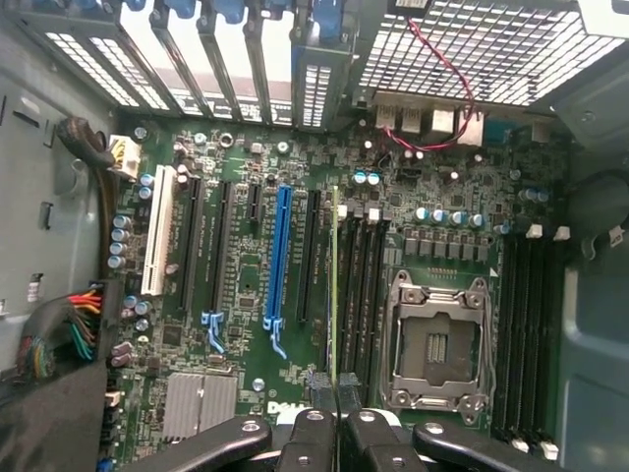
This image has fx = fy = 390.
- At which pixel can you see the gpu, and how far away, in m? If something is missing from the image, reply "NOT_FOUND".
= NOT_FOUND
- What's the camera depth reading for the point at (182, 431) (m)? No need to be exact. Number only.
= 0.25
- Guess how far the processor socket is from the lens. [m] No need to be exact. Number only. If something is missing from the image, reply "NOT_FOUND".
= 0.27
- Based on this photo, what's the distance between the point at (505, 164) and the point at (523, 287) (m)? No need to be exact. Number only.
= 0.09
